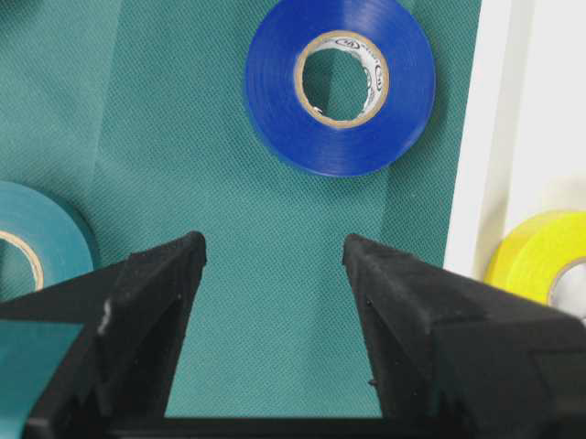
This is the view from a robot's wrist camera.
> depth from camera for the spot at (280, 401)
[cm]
approximately 24.7 cm
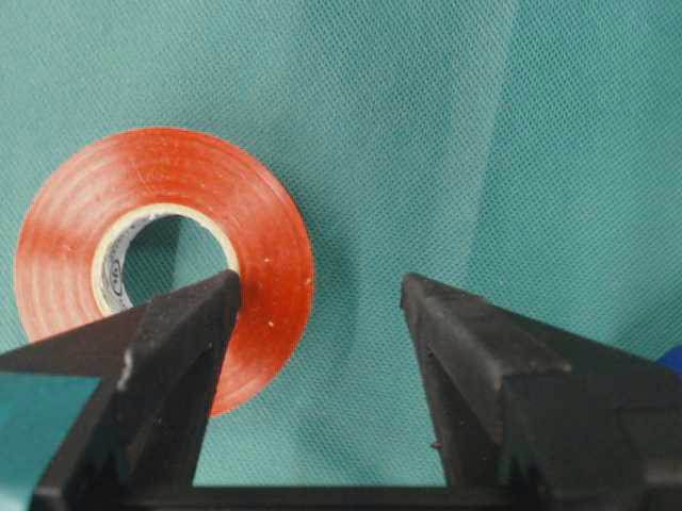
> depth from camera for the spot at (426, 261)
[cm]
approximately 19.2 cm
